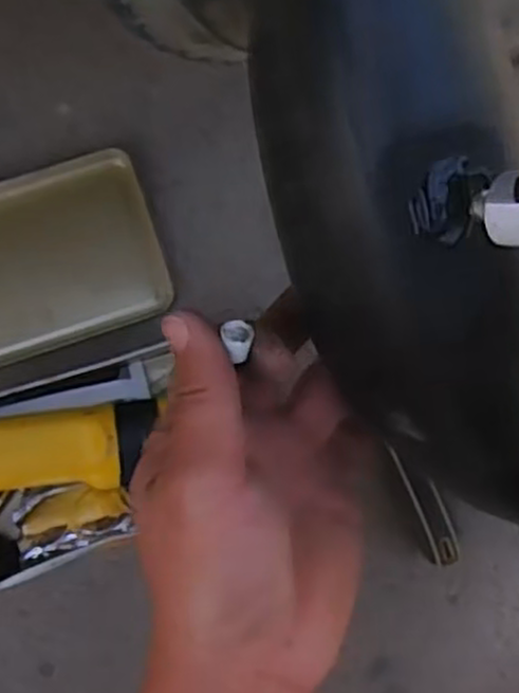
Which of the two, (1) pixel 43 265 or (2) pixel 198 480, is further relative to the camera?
(1) pixel 43 265

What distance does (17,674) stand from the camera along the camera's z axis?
0.465 metres

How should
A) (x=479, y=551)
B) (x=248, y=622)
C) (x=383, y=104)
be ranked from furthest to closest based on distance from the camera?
(x=479, y=551) > (x=248, y=622) > (x=383, y=104)

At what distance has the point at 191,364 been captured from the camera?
0.841 feet

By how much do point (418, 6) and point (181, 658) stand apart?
195 mm

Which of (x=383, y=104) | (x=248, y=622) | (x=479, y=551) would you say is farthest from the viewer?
(x=479, y=551)

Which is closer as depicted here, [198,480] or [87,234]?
[198,480]

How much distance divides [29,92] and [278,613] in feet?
1.239

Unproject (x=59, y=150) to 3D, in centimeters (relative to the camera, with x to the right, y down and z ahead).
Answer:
(-12.2, -11.8, 50.0)

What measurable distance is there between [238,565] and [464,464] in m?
0.102

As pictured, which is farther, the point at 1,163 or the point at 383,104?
the point at 1,163

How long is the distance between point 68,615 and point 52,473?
91 millimetres

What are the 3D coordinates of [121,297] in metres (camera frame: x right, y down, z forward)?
(-0.083, -0.029, 0.487)

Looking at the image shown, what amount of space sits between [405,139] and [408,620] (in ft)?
1.102

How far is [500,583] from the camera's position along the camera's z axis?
0.477 meters

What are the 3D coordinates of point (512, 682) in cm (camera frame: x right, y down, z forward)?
(14.8, 19.7, 47.2)

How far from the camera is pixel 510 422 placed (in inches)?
11.05

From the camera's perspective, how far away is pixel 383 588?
0.477 m

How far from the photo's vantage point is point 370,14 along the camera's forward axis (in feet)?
0.714

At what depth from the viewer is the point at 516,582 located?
1.569 feet

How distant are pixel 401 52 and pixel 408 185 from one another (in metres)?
0.034

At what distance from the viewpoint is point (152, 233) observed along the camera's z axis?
1.572 feet

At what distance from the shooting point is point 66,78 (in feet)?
1.644
